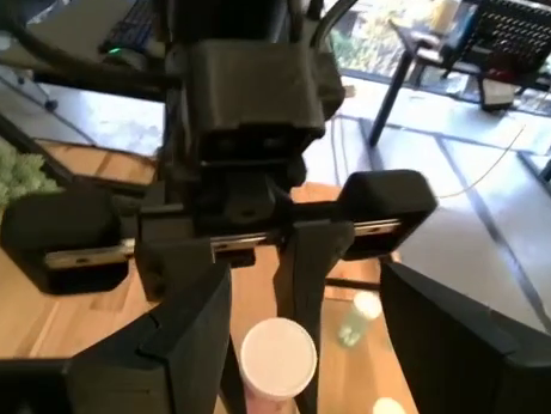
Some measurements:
**Question:** Tell me how far it is between the spot at column 476, row 378 and the spot at column 361, row 80. Answer in meters. Just the number.
**Answer:** 3.92

**Question:** How far is the spot at column 251, row 67 from where the picture was taken in meters? Just the number.
**Answer:** 0.14

**Question:** The spot at column 248, row 120 and the spot at column 526, row 145: how much farther off is the second one in meters? Just the number.
**Answer:** 3.24

**Question:** Does the spot at column 516, row 181 or the spot at column 476, row 378 sit farther from the camera?
**Answer:** spot at column 516, row 181

**Question:** How far is the spot at column 430, row 110 from the spot at column 251, row 67 in meters? Just the number.
**Answer:** 3.82

**Question:** Straight-line distance, the spot at column 516, row 181 to the spot at column 526, row 145 in meters? Just the number.
**Answer:** 0.70

**Question:** In this picture, how far from the camera is the spot at column 430, row 110 in meters? Just the number.
**Answer:** 3.58

**Question:** camera to the spot at column 361, row 80 distance pls
Answer in meters. Just the number.
**Answer:** 3.70

